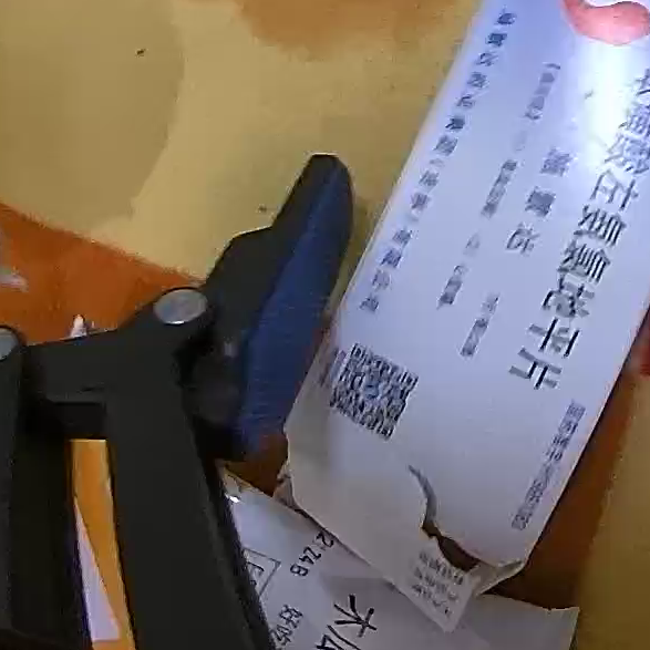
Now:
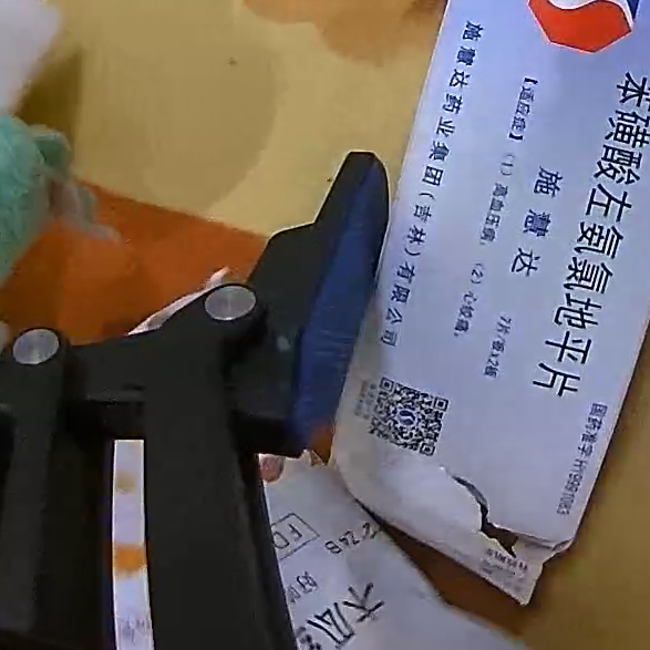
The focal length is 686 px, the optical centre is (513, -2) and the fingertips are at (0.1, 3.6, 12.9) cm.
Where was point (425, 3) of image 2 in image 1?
out of view
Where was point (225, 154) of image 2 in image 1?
[130, 163]
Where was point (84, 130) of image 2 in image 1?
out of view
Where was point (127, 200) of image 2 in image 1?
[35, 220]
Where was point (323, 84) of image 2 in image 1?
[245, 75]
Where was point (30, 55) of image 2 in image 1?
out of view
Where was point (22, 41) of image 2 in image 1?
out of view
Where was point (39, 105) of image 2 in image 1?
out of view
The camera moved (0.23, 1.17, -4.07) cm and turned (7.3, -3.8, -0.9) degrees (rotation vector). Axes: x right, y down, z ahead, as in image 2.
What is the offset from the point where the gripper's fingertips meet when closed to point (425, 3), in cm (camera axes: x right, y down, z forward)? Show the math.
In image 1: out of view, so can't triangulate
Estimated depth ≈ 19.5 cm
Right of the camera = (x - centre x) × depth / focal length = (425 - 513) × 19.5 / 686 = -2.5 cm
Down from the camera = (y - centre y) × depth / focal length = (3 - (-2)) × 19.5 / 686 = 0.1 cm
Offset = (right, down, depth) - fingertips = (-2.5, 0.1, 19.5) - (0.1, 3.6, 12.9) = (-2.6, -3.5, 6.6) cm
Between the fingers? no
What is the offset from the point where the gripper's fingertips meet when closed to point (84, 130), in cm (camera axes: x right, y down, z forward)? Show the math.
In image 1: out of view, so can't triangulate
Estimated depth ≈ 19.9 cm
Right of the camera ≈ -14.7 cm
Down from the camera ≈ 4.5 cm
Offset = (right, down, depth) - fingertips = (-14.7, 4.5, 19.9) - (0.1, 3.6, 12.9) = (-14.8, 0.9, 7.0) cm
Between the fingers? no
